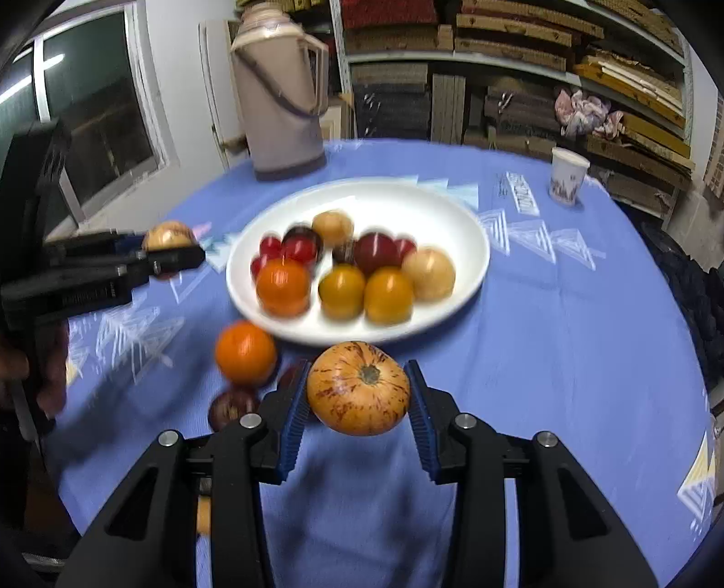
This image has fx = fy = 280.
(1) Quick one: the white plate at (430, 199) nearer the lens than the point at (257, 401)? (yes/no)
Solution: no
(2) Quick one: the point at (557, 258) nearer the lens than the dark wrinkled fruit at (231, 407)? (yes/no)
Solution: no
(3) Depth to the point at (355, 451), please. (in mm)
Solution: 155
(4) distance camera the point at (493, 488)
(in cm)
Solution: 4.7
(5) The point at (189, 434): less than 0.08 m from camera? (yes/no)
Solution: no
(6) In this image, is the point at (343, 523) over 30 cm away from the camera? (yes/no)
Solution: no
